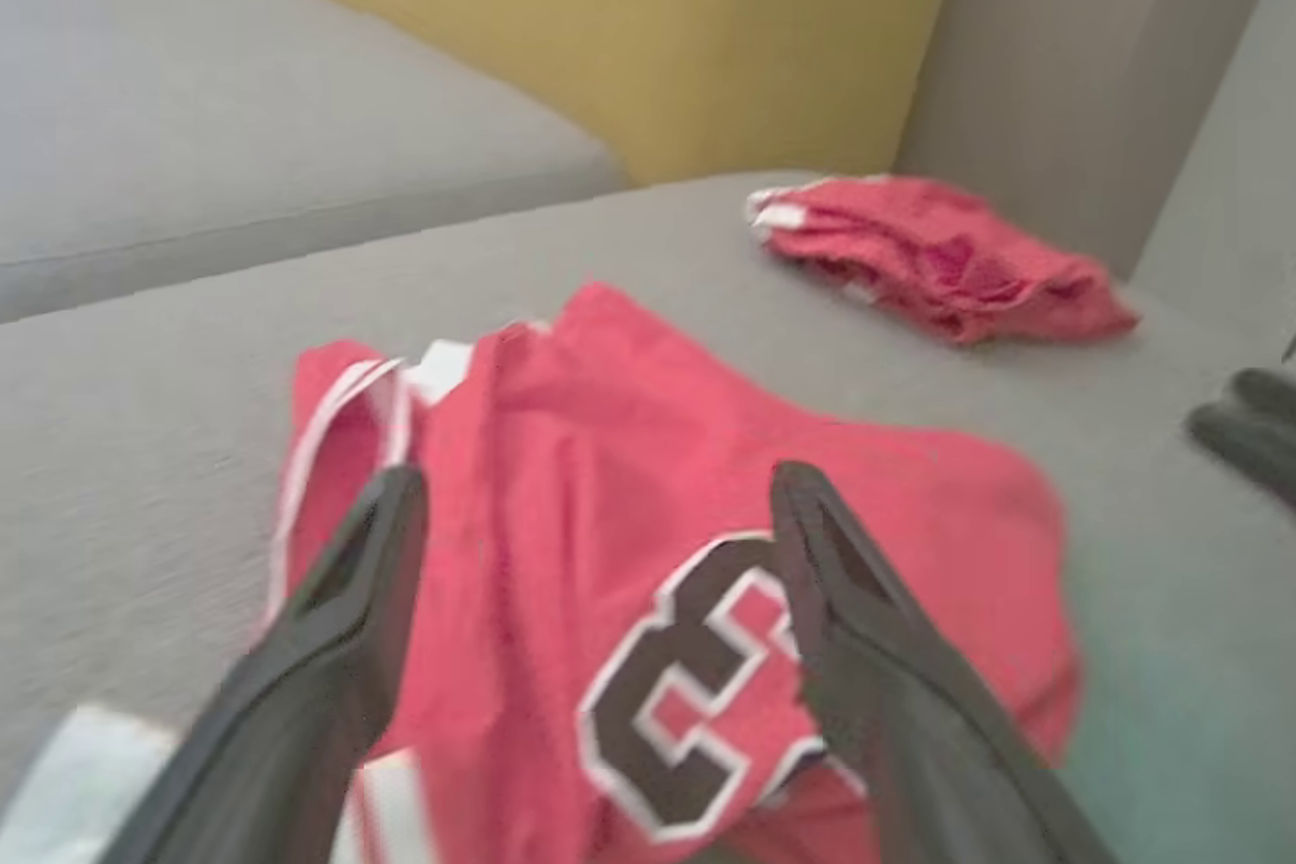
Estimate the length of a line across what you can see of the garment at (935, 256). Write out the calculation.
True size: about 19.1 cm
Endpoints: (785, 188), (1111, 336)
Size in the image = sqrt((1111 - 785)^2 + (336 - 188)^2) = 358 px
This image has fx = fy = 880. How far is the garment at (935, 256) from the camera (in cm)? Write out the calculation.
Distance = focal length * true size / size in the image = 880 * 19.1 / 358 = 46.9 cm
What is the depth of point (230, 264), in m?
0.579
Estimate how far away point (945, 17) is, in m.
0.877
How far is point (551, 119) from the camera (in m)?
0.814
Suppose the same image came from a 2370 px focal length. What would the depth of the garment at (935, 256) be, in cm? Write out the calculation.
Distance = focal length * true size / size in the image = 2370 * 19.1 / 358 = 126.4 cm
